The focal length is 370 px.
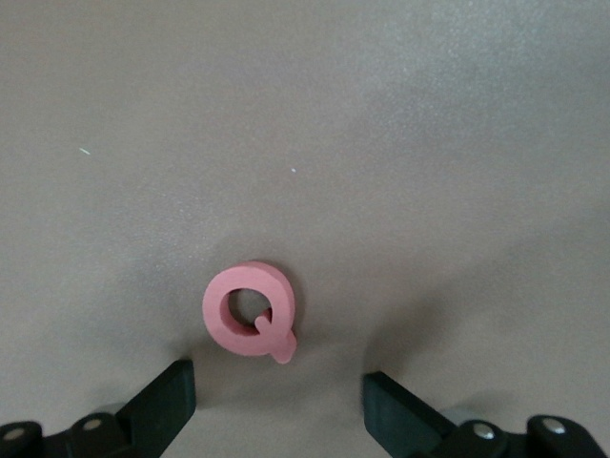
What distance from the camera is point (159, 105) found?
0.133 m

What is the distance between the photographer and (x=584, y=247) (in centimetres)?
12.0

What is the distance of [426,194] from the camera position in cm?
12.4

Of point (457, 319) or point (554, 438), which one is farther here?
point (457, 319)

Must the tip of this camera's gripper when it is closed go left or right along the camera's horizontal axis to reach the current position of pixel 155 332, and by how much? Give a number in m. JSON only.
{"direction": "left", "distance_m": 0.049}

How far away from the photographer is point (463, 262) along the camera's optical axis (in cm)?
12.6

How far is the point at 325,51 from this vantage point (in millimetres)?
123

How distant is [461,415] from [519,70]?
0.120 metres

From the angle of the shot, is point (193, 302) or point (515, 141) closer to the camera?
point (515, 141)

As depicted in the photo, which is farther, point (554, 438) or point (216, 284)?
point (216, 284)

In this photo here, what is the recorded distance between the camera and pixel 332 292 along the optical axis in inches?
5.26

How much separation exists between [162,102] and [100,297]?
0.264 ft

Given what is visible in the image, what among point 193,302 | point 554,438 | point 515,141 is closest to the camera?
point 554,438

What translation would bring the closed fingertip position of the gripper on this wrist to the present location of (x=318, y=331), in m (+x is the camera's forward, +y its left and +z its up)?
(-0.027, -0.015, 0.022)

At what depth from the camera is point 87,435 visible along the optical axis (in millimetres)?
101

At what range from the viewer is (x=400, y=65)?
0.120 m

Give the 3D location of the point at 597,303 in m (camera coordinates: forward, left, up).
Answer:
(0.121, -0.096, -0.024)

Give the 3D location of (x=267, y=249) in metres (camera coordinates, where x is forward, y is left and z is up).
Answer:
(0.135, 0.015, -0.007)

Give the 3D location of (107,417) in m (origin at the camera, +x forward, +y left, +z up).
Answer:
(0.106, 0.058, -0.054)

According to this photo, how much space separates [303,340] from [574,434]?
0.272 ft

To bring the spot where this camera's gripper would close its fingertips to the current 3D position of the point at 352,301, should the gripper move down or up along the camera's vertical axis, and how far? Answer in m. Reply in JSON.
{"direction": "up", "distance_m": 0.034}

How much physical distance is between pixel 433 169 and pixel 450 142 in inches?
0.40

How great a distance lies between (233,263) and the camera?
13.8cm

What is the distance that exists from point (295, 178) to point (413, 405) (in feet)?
0.268

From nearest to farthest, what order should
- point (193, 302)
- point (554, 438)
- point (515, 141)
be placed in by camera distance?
point (554, 438)
point (515, 141)
point (193, 302)

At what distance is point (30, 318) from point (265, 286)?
4.16 inches

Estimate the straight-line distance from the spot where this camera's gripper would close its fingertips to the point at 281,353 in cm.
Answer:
3.6
